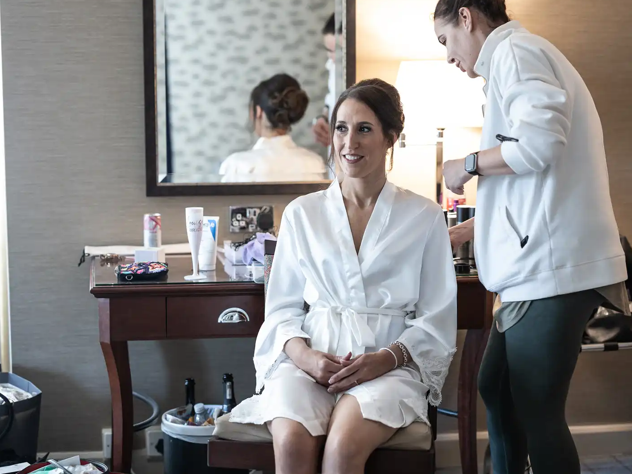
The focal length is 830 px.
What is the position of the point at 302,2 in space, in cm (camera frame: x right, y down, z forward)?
(-5, -77, 274)

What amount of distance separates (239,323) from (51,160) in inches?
34.3

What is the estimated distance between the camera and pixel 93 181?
273 cm

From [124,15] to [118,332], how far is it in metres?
1.05

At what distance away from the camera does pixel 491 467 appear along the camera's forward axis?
282 cm

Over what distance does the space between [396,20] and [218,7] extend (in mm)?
603

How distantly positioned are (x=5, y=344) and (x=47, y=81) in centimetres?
90

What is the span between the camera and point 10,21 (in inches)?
104

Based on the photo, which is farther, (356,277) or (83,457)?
(83,457)

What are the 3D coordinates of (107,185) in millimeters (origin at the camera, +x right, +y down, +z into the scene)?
(-681, -170, 2741)

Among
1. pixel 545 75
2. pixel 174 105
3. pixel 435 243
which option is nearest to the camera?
pixel 545 75

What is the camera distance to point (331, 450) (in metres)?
1.77

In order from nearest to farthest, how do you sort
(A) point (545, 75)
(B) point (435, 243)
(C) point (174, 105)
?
(A) point (545, 75) → (B) point (435, 243) → (C) point (174, 105)

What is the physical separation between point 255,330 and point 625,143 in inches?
60.1

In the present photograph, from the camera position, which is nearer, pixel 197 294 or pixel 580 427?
pixel 197 294

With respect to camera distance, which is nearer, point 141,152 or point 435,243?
point 435,243

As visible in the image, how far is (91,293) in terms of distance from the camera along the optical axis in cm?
241

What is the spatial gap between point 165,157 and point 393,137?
2.92 ft

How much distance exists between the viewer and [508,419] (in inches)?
84.2

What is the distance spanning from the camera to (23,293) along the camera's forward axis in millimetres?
2737

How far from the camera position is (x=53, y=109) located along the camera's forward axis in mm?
2689

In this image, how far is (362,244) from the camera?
6.88 feet

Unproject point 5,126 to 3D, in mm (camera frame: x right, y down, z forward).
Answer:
(-989, -354, 2683)
